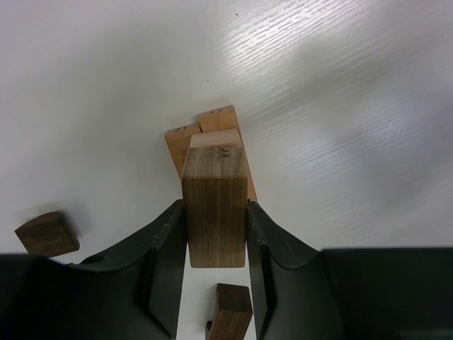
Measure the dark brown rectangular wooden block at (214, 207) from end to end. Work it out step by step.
Actual size ≈ 6.3 cm
Endpoints: (214, 147), (214, 267)
Size in the image = 267 - 147 = 120 px
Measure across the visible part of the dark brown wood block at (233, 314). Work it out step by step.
Actual size ≈ 3.2 cm
Endpoints: (214, 310), (250, 319)
Size in the image = √((250 - 214)² + (319 - 310)²) = 37 px
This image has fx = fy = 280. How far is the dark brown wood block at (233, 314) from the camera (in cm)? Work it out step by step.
Depth = focal length × actual size / size in the image = 280 × 3.2 / 37 = 24.2 cm
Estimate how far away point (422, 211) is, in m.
0.24
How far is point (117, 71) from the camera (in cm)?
17.6
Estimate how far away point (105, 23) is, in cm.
16.5
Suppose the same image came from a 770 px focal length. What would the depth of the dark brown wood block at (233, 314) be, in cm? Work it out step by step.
Depth = focal length × actual size / size in the image = 770 × 3.2 / 37 = 66.6 cm
